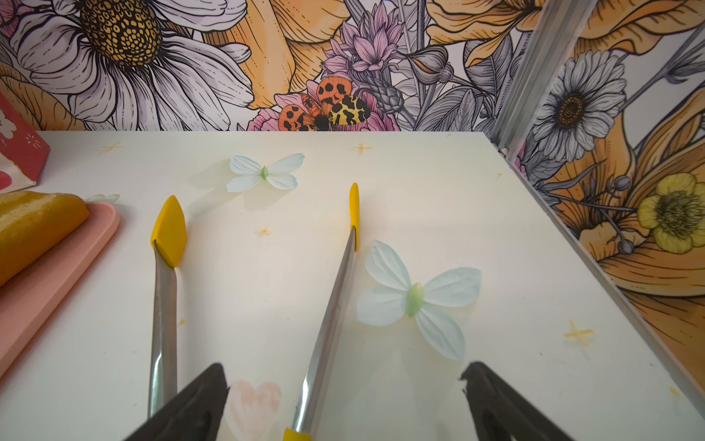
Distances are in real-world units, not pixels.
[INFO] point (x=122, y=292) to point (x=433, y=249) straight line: 276 mm.
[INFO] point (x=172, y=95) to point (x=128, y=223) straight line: 220 mm.
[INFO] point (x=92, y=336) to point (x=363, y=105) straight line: 401 mm.
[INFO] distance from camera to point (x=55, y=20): 313 mm.
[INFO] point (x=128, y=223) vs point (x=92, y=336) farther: Point (x=128, y=223).
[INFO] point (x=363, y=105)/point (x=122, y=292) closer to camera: Point (x=122, y=292).
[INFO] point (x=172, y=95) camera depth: 377 mm.
